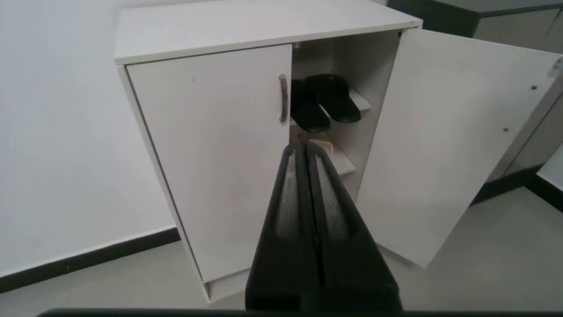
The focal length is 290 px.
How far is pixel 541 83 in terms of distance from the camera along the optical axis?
18.20 inches

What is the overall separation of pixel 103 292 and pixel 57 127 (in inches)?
22.00

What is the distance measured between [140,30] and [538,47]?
35.49 inches

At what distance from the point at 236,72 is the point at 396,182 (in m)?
0.50

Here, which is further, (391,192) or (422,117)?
(391,192)

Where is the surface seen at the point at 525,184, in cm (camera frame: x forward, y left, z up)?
(136.2, -116.6, -11.4)

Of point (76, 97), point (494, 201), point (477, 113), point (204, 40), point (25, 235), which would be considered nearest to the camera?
point (204, 40)

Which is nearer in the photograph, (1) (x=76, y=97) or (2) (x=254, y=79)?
(2) (x=254, y=79)

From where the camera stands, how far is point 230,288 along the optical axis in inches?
36.44

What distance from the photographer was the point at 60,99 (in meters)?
0.65

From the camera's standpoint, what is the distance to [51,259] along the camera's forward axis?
909 mm

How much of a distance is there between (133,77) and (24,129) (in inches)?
18.41

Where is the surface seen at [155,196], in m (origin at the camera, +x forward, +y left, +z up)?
(0.904, 0.393, -0.113)

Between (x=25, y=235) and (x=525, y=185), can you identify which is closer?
(x=25, y=235)

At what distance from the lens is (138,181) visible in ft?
2.78

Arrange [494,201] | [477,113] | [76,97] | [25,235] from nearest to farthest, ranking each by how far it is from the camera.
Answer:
1. [477,113]
2. [76,97]
3. [25,235]
4. [494,201]

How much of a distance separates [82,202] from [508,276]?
1417mm

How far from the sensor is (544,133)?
110.9cm

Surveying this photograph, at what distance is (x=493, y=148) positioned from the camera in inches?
21.87

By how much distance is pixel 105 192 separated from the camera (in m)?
0.83

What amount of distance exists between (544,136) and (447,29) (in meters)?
0.84

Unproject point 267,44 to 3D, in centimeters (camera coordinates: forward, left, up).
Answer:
(43.9, 1.9, 17.7)

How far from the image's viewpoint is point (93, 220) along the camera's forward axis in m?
0.88
